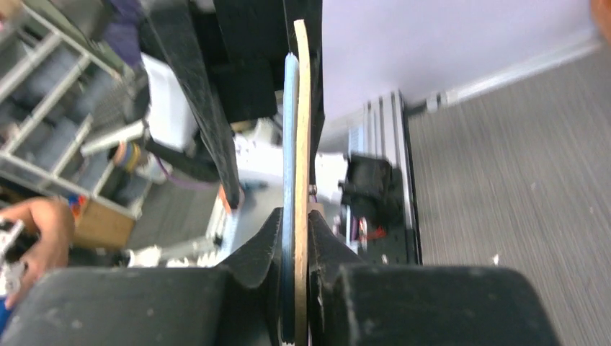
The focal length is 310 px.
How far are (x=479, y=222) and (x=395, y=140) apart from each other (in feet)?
0.805

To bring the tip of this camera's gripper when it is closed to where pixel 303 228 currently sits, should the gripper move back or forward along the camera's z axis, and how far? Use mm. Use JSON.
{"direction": "back", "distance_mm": 49}

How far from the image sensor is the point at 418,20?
580 millimetres

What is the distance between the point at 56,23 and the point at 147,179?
5.966 ft

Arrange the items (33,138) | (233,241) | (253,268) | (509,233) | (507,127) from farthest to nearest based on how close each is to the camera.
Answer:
(33,138) > (233,241) > (507,127) > (509,233) > (253,268)

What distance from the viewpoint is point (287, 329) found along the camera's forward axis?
0.095 meters

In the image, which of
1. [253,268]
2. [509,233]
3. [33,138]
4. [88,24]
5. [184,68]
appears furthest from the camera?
[33,138]

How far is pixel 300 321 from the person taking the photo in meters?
0.094

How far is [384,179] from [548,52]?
16.89 inches

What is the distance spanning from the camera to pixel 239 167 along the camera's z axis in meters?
0.485

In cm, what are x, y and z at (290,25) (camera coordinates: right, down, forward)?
(-0.6, -8.5, 17.3)

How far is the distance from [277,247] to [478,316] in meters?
0.071

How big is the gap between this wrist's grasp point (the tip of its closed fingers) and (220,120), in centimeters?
7.7

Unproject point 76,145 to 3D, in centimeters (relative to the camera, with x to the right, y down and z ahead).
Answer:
(-231.6, -32.5, 316.7)

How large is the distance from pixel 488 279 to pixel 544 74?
25.87 inches

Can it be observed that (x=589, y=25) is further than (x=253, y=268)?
Yes

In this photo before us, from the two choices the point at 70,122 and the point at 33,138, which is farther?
the point at 70,122

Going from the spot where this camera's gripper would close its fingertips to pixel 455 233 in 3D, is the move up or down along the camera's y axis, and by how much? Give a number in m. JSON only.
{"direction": "down", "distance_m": 0.068}

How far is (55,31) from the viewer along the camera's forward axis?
10.570ft

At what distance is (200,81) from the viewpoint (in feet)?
0.575

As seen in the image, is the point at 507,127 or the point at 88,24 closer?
the point at 507,127

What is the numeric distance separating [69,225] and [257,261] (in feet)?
3.245

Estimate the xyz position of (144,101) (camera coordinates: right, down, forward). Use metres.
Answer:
(-0.291, -0.140, 0.573)

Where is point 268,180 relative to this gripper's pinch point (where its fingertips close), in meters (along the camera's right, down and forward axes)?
(-0.052, -0.012, 0.364)

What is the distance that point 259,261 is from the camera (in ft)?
0.273

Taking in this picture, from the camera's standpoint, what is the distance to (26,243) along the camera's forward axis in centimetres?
77.0

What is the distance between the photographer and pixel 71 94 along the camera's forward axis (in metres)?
3.302
